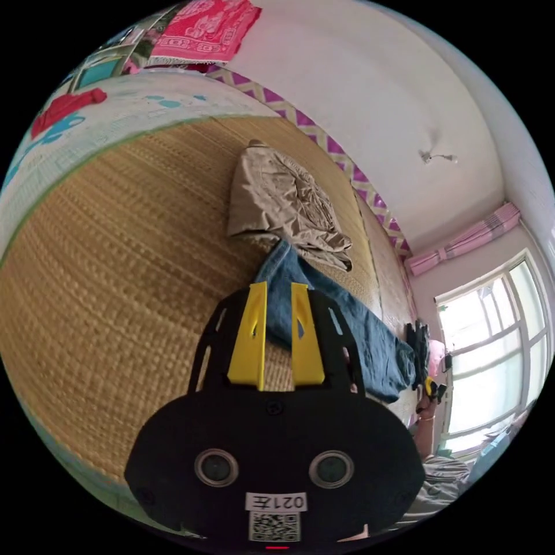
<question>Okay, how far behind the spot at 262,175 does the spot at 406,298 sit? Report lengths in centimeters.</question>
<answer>92.5 centimeters</answer>
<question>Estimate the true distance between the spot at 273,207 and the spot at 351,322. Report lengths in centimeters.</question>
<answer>31.8 centimeters</answer>
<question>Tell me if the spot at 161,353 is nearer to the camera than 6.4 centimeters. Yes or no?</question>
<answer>no</answer>
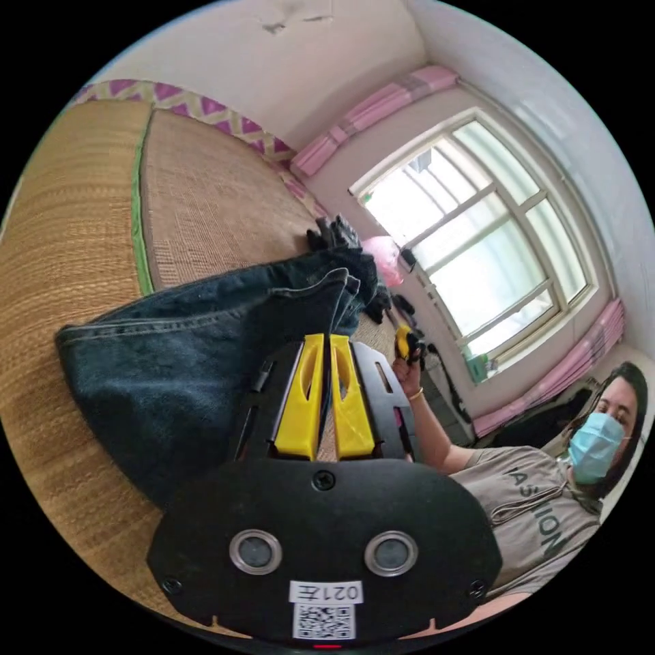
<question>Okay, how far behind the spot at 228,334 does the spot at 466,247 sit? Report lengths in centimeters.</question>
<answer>109.4 centimeters</answer>
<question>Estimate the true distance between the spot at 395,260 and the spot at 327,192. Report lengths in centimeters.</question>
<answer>106.4 centimeters</answer>
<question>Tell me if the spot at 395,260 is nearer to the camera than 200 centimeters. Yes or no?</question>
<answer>yes</answer>
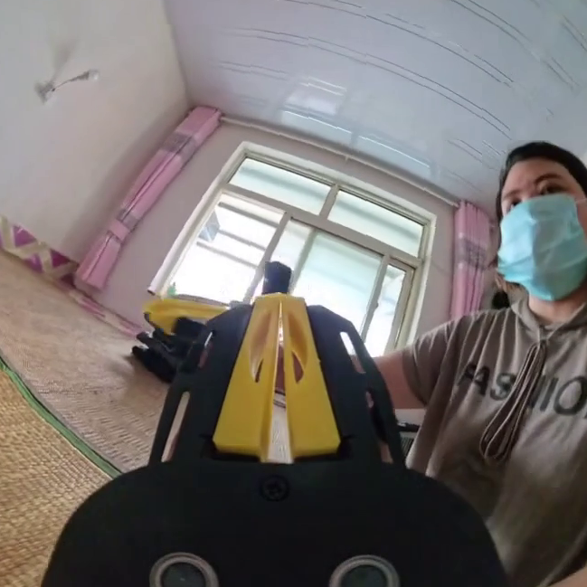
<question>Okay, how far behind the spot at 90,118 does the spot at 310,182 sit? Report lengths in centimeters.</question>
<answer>117.4 centimeters</answer>
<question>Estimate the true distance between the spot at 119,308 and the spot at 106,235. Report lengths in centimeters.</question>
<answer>62.3 centimeters</answer>
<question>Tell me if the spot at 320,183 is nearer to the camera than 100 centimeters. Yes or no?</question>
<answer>no</answer>
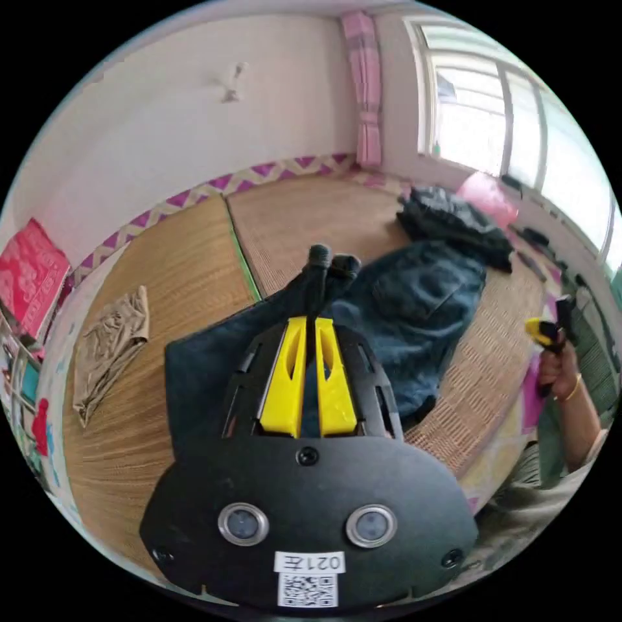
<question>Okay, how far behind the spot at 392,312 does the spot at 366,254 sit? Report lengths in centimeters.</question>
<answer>16.5 centimeters</answer>
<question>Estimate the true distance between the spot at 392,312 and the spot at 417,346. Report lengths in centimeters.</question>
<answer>8.6 centimeters</answer>
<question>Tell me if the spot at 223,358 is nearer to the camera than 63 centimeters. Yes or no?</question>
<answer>yes</answer>
